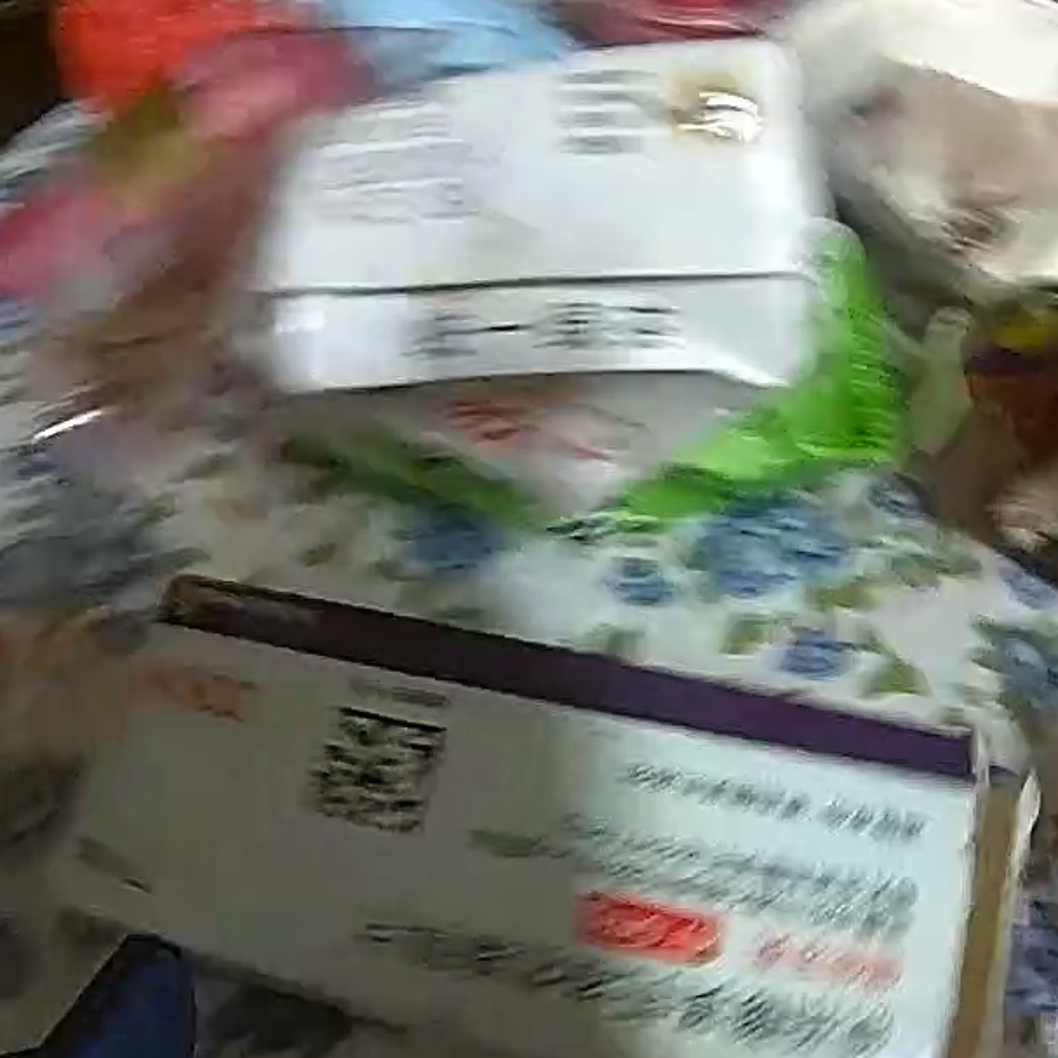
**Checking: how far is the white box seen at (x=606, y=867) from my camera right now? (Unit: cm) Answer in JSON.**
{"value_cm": 11.7}

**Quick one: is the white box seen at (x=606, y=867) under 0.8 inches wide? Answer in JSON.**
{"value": false}

